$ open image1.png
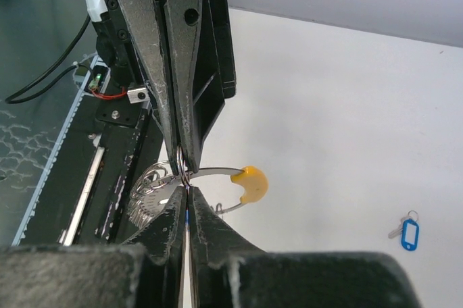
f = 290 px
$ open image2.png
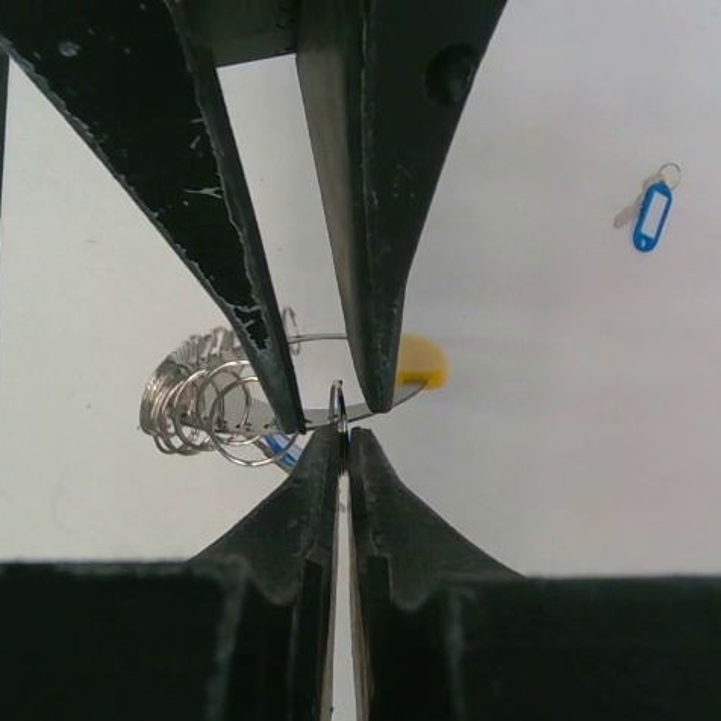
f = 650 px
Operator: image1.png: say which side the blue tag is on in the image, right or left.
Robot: right
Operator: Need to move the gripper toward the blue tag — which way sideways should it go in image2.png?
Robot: right
